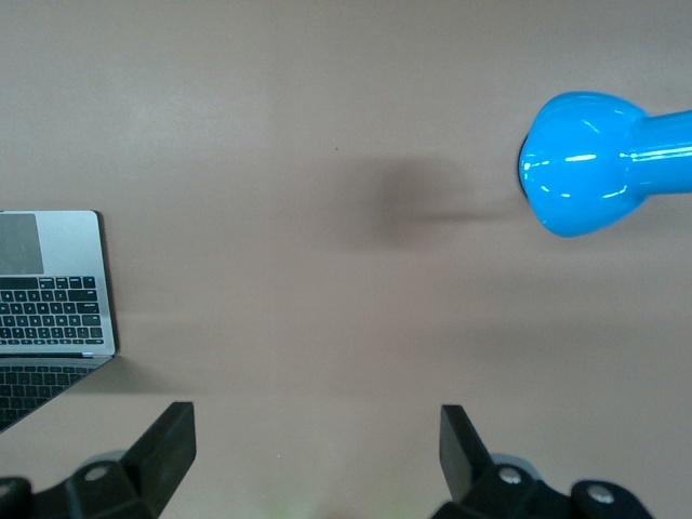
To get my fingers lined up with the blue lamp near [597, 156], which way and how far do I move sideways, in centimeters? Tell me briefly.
19.2 cm right, more or less.
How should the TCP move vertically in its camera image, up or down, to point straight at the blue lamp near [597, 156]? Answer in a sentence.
Camera frame says up.
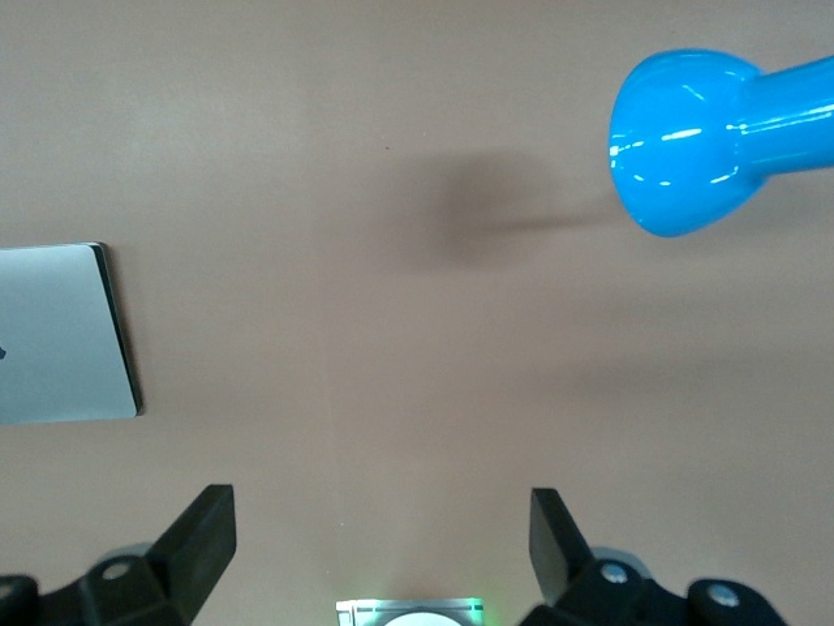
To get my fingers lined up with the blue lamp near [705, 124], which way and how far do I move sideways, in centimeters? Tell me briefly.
17.4 cm right, more or less.
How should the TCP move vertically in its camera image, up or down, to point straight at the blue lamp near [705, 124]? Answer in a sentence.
Camera frame says up.
